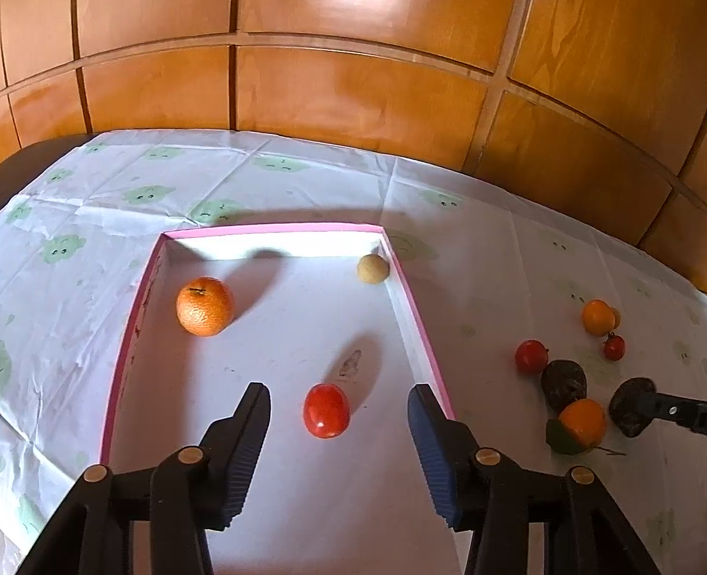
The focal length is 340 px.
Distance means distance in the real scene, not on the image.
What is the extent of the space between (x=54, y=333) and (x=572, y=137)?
2.126ft

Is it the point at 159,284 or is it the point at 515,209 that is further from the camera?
the point at 515,209

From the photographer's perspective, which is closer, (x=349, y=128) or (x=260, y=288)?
(x=260, y=288)

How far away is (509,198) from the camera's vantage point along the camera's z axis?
17.11 inches

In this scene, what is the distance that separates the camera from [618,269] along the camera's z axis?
0.38 meters

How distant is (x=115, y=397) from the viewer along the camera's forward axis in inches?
5.64

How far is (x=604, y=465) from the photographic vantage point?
0.18m

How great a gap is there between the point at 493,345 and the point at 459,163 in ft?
1.04

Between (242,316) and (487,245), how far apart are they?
25.9 cm

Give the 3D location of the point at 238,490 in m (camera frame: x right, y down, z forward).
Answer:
(-0.028, 0.050, 0.069)

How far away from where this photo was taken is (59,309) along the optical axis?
0.20 meters

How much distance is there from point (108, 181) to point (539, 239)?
559 millimetres

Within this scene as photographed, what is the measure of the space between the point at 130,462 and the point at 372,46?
19.65 inches

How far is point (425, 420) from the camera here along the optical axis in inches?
3.75

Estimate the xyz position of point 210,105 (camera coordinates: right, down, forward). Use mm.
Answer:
(-227, -299, 451)

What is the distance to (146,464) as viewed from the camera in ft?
0.47

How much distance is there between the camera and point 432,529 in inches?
5.71

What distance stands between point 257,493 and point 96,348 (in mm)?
155

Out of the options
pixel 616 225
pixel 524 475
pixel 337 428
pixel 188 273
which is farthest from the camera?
pixel 616 225

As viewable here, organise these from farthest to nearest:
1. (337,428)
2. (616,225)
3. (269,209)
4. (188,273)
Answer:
1. (616,225)
2. (269,209)
3. (188,273)
4. (337,428)

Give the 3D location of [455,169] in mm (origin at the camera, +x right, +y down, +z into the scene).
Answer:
(154, -179, 470)

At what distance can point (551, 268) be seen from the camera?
0.34 metres

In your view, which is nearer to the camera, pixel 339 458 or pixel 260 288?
pixel 339 458
